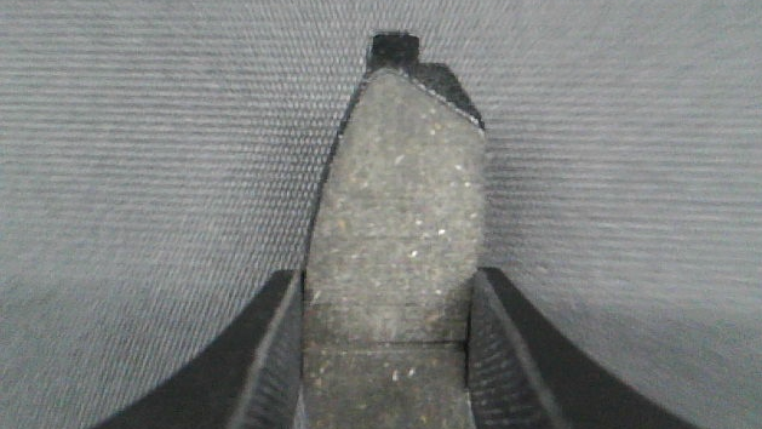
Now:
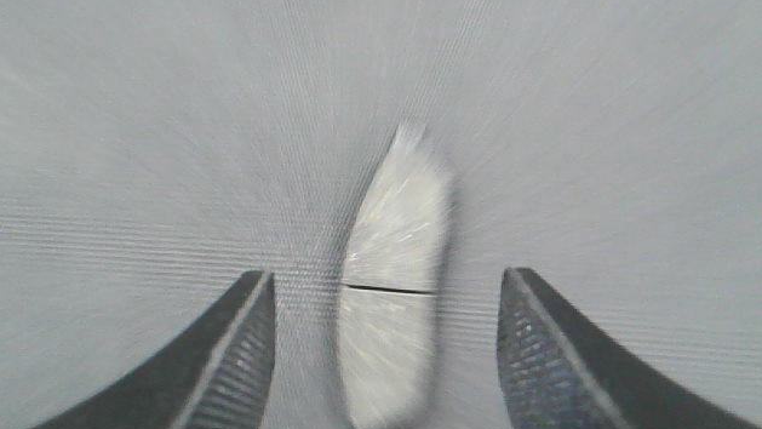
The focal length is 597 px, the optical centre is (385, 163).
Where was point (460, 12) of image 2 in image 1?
out of view
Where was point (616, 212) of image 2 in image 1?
[721, 74]
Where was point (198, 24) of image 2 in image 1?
out of view
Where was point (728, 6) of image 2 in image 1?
out of view
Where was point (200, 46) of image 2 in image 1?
out of view
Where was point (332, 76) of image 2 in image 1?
out of view
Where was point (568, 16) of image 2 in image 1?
out of view
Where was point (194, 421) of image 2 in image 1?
on the gripper
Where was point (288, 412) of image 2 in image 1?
hidden
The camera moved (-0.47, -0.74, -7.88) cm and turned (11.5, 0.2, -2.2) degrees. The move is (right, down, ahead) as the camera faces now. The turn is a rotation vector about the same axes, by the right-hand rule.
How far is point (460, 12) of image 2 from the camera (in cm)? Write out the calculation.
Same point in image 1: out of view, so can't triangulate
Depth by eye: about 25.4 cm
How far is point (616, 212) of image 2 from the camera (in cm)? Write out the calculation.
Same point in image 1: (721, 74)
Lens distortion: small
Without the rotation = (721, 74) rotated by (-11.5, -0.2, 2.2) degrees = (717, 207)
Parallax in x = 717 - 616 = 101 px
Pixels from centre = 717 - 385 = 332 px
Depth = (focal length * move right - pixels from centre * move ahead) / parallax = (597 * (-0.47) - 332 * (-7.88)) / 101 = (-280.59 - (-2616.16)) / 101 = 2335.57 / 101 = 23.1 cm
